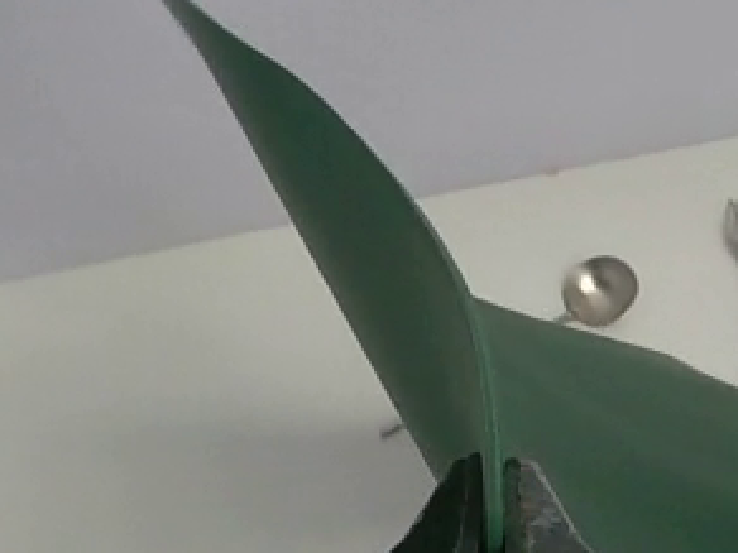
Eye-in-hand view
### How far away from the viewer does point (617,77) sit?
70cm.

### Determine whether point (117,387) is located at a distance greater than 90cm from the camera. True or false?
False.

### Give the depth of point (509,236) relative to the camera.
72cm.

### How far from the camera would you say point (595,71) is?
69cm.

